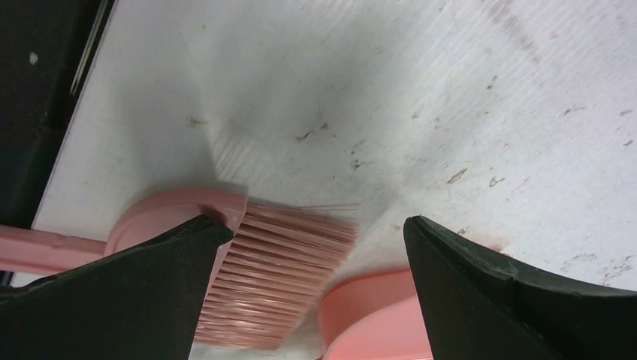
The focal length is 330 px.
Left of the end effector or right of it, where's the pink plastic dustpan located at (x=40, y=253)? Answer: left
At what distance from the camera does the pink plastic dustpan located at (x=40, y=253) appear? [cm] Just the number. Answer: 15.2
